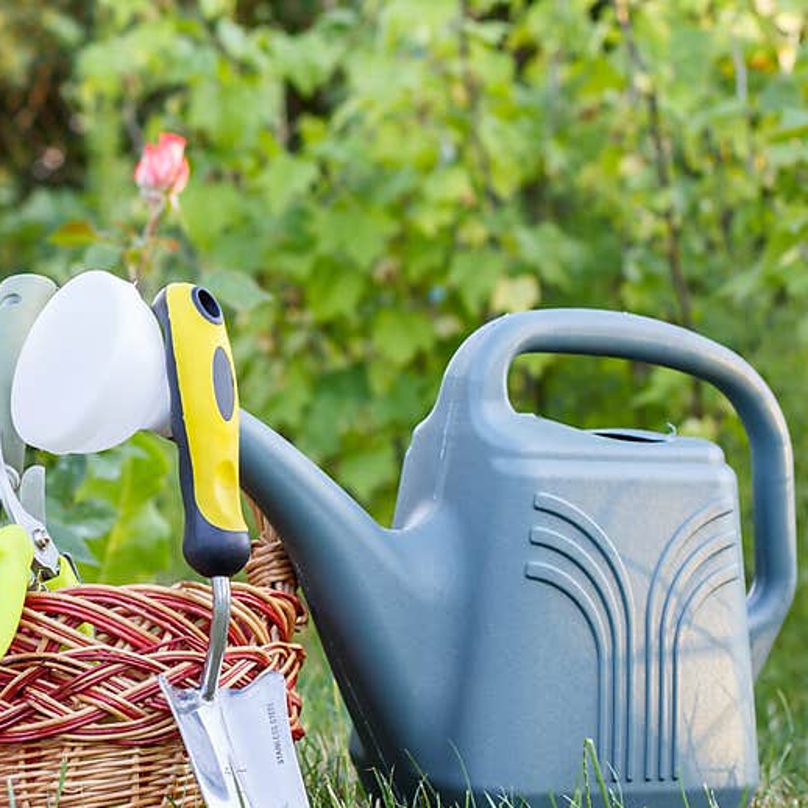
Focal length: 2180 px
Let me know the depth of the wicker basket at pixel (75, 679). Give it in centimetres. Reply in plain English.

It's about 134 cm away.

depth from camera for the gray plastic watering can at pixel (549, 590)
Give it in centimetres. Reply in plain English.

Close to 138 cm.

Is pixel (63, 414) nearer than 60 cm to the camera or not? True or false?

false

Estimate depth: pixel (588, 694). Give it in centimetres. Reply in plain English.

Maybe 137 cm.

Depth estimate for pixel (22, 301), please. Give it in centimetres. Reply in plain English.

I'd say 139 cm.

